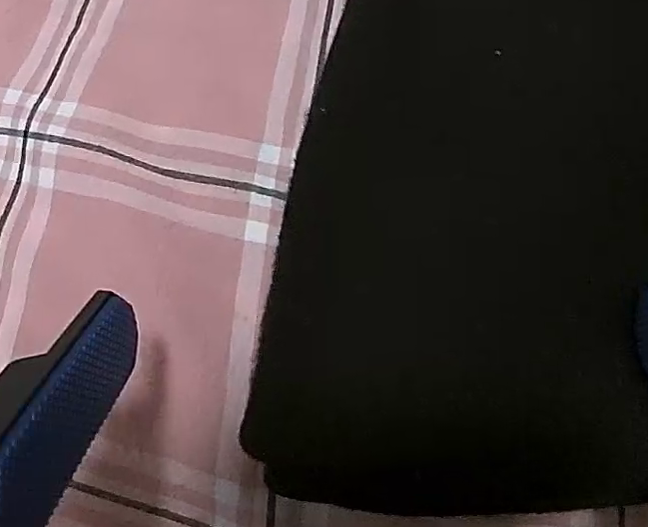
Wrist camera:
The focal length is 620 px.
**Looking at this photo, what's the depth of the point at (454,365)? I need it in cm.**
Along the camera's viewing axis, the point at (454,365) is 13.0 cm out.

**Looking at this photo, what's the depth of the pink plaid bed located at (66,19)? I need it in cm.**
Along the camera's viewing axis, the pink plaid bed located at (66,19) is 17.9 cm out.

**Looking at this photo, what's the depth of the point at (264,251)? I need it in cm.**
Along the camera's viewing axis, the point at (264,251) is 15.4 cm out.

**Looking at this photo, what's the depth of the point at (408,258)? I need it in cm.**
Along the camera's viewing axis, the point at (408,258) is 13.9 cm out.

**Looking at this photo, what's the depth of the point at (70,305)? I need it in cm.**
Along the camera's viewing axis, the point at (70,305) is 15.0 cm out.

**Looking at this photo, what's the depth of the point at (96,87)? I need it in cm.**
Along the camera's viewing axis, the point at (96,87) is 17.0 cm out.

